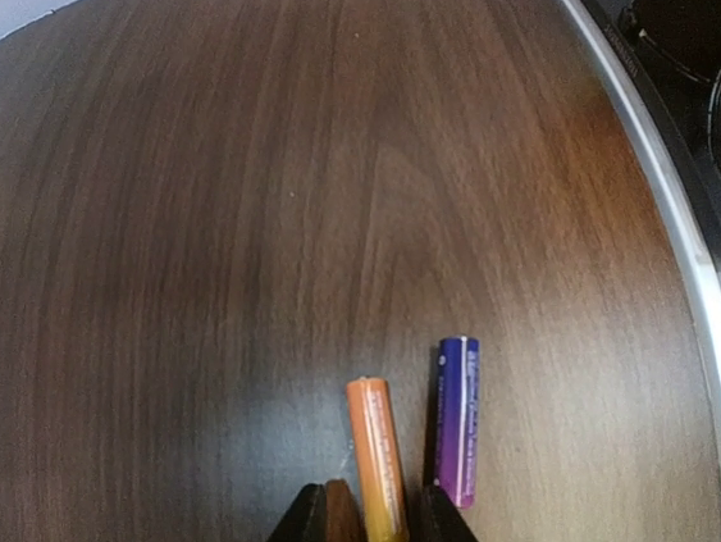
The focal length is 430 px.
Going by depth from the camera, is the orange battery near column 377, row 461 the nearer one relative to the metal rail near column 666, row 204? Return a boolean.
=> true
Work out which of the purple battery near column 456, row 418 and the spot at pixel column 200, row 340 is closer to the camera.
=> the purple battery near column 456, row 418
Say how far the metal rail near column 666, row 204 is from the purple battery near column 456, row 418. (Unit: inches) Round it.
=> 4 inches
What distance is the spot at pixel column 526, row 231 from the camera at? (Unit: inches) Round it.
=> 5 inches
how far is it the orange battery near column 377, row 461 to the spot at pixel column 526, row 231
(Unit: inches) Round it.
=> 3 inches
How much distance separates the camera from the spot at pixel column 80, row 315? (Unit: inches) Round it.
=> 5 inches
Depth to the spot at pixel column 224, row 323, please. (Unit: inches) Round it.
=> 5 inches
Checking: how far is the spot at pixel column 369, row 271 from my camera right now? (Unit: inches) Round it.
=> 5 inches
